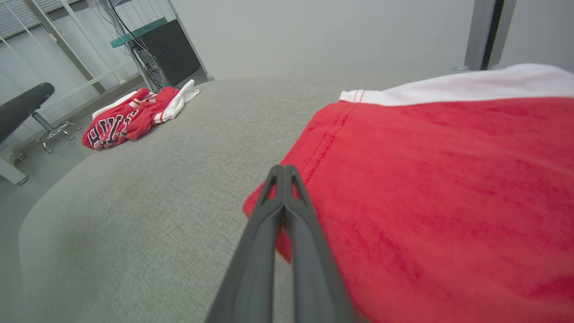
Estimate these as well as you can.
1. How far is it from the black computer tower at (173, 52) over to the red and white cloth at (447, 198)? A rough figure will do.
Around 219 centimeters.
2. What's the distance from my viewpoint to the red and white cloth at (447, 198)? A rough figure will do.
Looks like 9 centimeters.
